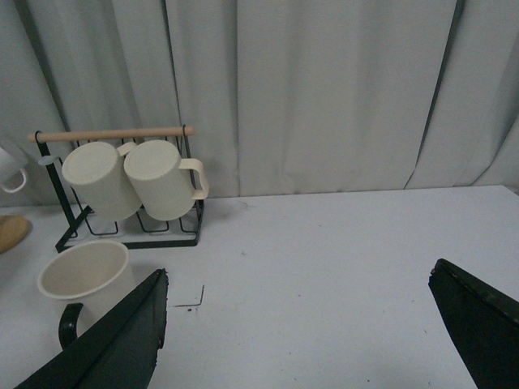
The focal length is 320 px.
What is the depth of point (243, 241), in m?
0.532
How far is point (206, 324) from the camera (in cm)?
39.4
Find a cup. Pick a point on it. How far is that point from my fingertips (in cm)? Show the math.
Where the fingertips would meet: pixel (285, 270), depth ≈ 10.0 cm
Cup: pixel (156, 169), depth ≈ 42.5 cm
Forward = object depth − fingertip depth = 42.5 − 10.0 = 32.5 cm
Right of the fingertips ≈ -14.4 cm
Down from the fingertips ≈ -6.0 cm
Total distance = √(forward² + right² + down²) = √(32.5² + (-14.4)² + (-6.0)²) = 36.1 cm
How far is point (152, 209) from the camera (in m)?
0.473
